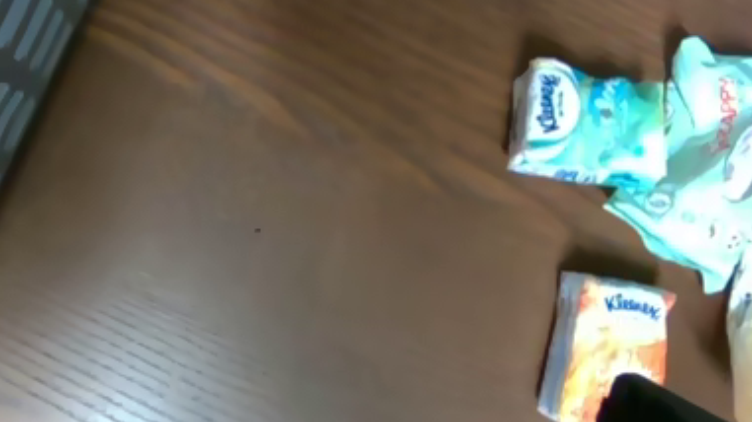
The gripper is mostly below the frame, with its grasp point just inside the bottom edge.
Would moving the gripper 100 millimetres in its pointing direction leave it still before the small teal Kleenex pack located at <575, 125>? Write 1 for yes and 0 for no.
1
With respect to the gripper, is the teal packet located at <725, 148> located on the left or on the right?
right
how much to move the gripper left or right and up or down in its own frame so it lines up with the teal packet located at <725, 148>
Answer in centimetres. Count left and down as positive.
-21.4, 4.8
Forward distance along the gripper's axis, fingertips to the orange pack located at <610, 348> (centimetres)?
16.9
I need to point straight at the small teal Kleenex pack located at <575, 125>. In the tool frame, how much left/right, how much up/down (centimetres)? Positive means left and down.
-13.7, 3.5
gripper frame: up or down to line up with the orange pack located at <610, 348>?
down
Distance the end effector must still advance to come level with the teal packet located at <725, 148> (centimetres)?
21.5
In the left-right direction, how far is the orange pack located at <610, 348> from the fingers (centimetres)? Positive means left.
-15.5
